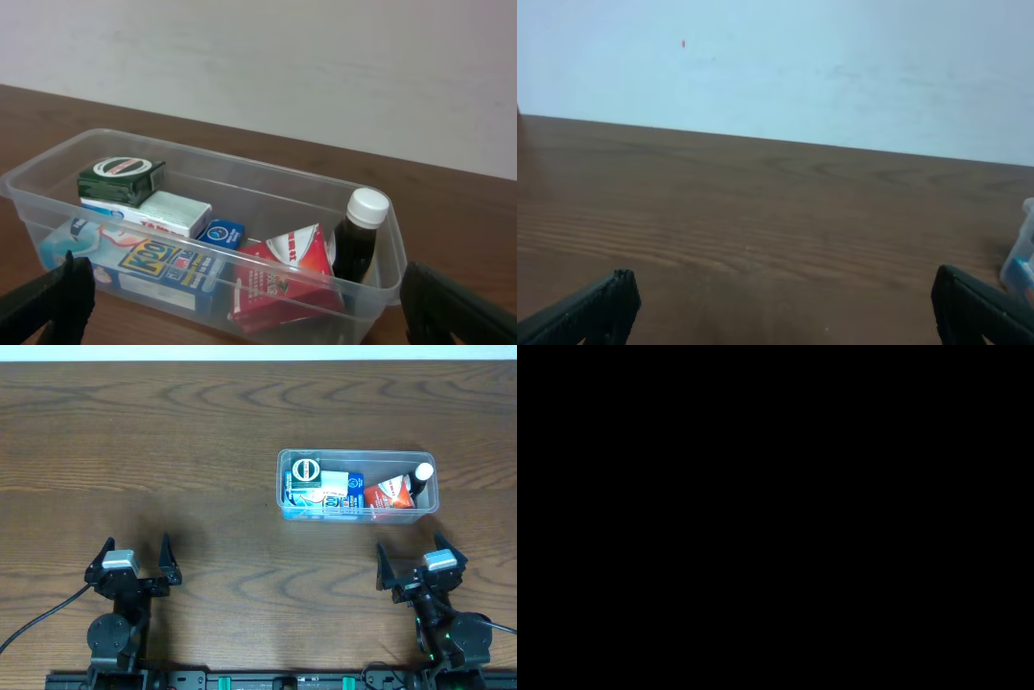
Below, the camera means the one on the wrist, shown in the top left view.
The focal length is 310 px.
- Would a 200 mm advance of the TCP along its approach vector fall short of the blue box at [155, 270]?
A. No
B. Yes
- A.
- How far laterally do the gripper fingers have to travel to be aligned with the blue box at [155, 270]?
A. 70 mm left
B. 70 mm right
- A.
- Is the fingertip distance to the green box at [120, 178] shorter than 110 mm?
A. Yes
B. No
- B.
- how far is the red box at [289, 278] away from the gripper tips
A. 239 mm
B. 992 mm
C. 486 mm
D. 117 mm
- D.
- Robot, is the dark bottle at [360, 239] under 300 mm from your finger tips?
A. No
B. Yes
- B.
